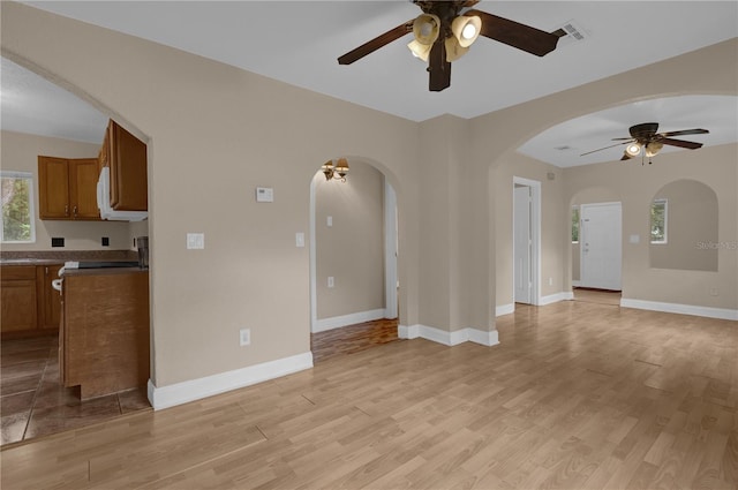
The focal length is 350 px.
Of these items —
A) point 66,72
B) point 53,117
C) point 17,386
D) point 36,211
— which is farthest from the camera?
point 36,211

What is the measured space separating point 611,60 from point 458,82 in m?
1.23

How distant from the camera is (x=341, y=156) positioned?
12.4ft

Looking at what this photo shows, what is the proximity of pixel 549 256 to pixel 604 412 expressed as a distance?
467cm

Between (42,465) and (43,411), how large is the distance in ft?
2.78

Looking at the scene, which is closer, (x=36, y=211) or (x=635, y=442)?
(x=635, y=442)

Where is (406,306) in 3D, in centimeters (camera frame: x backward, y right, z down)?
(-439, 47, 76)

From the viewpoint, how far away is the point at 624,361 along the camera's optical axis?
3602 millimetres

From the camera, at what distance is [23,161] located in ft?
15.6

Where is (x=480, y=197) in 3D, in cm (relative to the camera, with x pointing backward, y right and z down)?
(-419, 132, -56)

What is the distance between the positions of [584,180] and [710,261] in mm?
2573

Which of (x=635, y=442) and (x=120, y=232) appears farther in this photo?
(x=120, y=232)

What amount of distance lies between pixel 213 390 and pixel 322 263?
237cm

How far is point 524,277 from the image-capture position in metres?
6.67

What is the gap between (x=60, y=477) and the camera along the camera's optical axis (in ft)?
6.15

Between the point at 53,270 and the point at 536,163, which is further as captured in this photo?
the point at 536,163

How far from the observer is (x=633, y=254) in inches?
250

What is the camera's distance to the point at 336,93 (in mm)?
3572

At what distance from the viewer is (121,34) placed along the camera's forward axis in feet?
8.25

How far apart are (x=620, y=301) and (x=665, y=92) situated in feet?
15.8

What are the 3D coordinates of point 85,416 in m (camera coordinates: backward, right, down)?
(-2.52, -2.02, 1.23)

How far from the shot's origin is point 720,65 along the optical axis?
2.64 meters

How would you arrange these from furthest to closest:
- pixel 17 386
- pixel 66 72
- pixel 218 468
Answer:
pixel 17 386 > pixel 66 72 > pixel 218 468
